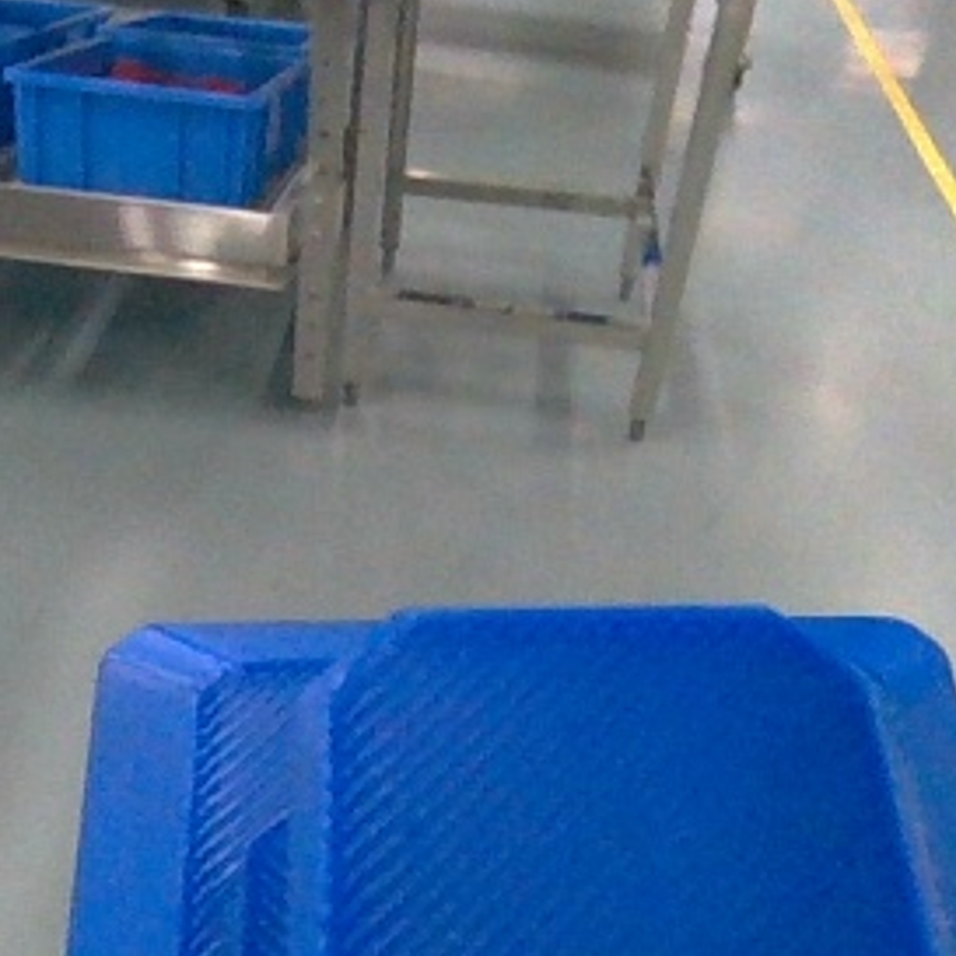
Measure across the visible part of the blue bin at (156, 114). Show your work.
Real size: about 37.2 cm
Opposite edges: (19, 100), (287, 129)
Size in the image = sqrt((287 - 19)^2 + (129 - 100)^2) = 270 px
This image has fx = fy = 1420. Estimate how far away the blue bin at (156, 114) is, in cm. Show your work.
Distance = focal length * real size / size in the image = 1420 * 37.2 / 270 = 195.6 cm
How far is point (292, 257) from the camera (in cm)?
206.6
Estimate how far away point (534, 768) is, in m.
0.07
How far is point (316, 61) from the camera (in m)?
1.90
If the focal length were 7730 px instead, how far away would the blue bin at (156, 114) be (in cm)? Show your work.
Distance = focal length * real size / size in the image = 7730 * 37.2 / 270 = 1065.0 cm
